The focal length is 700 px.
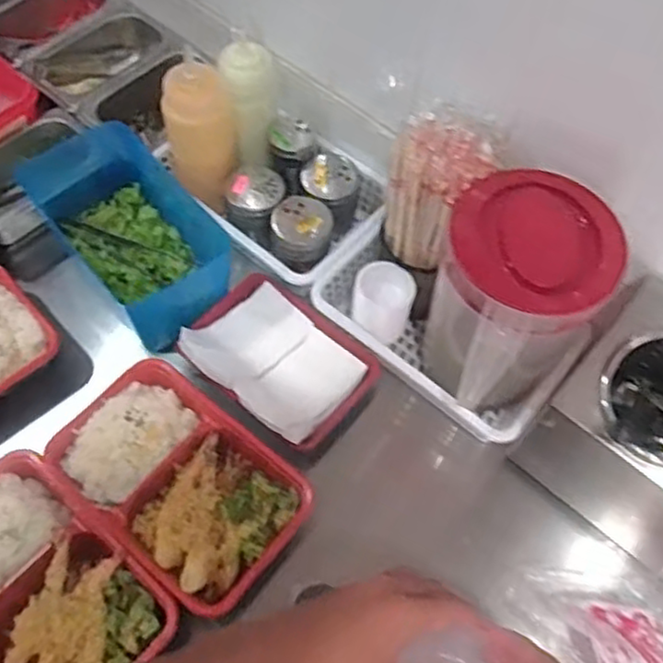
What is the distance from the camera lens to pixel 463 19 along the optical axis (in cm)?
57.8

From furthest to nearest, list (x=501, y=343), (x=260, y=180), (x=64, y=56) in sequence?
(x=64, y=56)
(x=260, y=180)
(x=501, y=343)

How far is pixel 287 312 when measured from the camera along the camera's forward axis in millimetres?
725

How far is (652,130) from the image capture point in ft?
1.696

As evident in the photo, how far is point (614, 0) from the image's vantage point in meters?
0.471

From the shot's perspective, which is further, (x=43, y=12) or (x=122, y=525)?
(x=43, y=12)

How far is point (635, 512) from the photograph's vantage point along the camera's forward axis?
651mm

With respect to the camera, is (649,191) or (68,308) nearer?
(649,191)

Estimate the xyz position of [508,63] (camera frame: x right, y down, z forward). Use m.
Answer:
(0.144, -0.218, 0.566)

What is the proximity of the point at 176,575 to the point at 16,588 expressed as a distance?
0.416 ft

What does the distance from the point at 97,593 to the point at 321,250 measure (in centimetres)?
38.7

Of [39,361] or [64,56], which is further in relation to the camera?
[64,56]

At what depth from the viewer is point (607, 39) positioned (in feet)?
1.620

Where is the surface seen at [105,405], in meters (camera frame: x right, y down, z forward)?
(-0.207, 0.068, 0.637)

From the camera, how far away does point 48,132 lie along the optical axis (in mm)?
768

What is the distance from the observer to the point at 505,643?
0.453m

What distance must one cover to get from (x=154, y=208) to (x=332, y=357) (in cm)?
26.2

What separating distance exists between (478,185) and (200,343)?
29.7 centimetres

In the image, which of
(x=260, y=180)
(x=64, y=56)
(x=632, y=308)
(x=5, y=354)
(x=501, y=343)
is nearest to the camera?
(x=501, y=343)

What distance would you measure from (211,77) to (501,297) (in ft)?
1.141

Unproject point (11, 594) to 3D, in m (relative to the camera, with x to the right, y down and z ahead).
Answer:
(-0.257, 0.212, 0.560)

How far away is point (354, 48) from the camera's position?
68.7 cm

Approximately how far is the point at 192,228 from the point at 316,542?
432 mm
